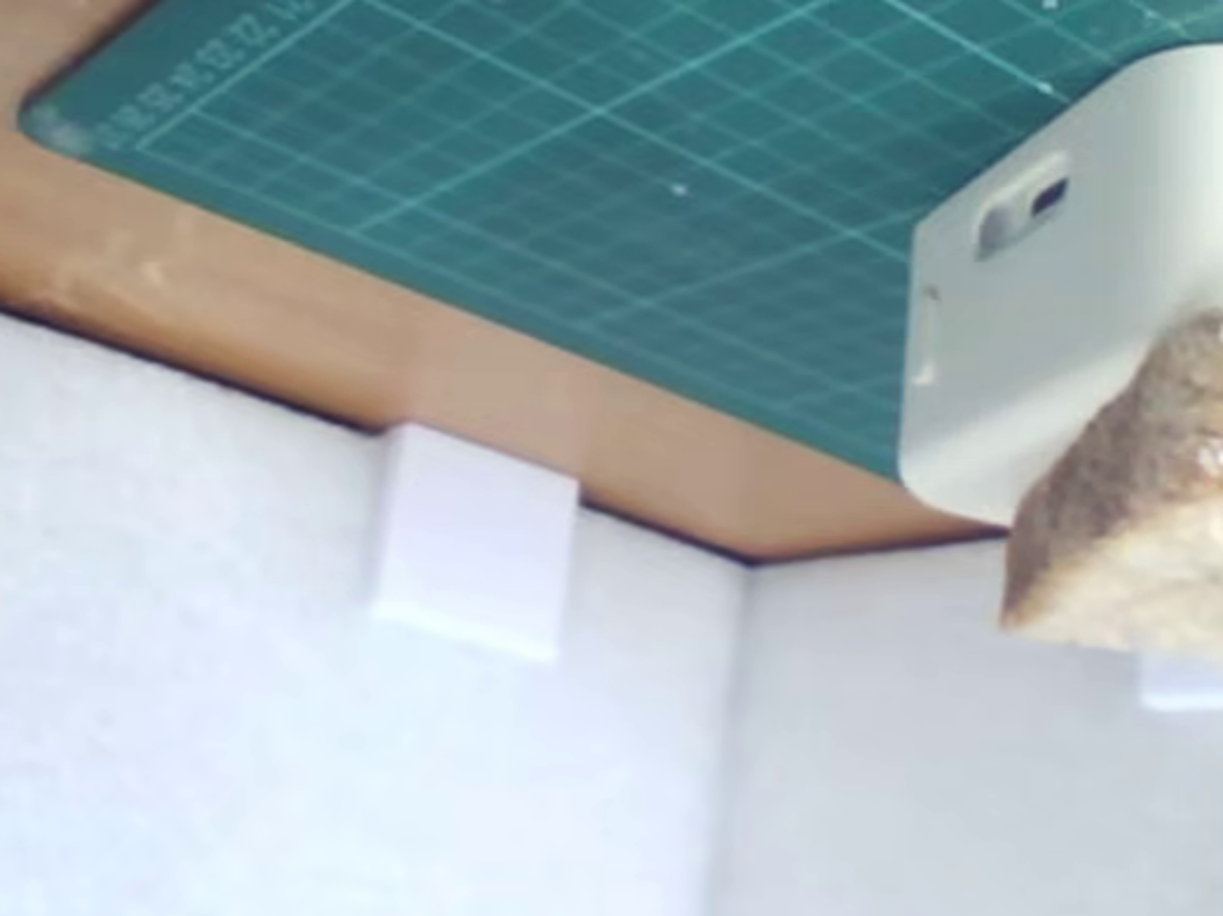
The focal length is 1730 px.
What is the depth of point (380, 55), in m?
0.364
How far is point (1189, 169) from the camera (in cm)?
30.4
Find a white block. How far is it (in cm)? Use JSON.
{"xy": [472, 530], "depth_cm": 61.4}
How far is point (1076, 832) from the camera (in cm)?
54.8
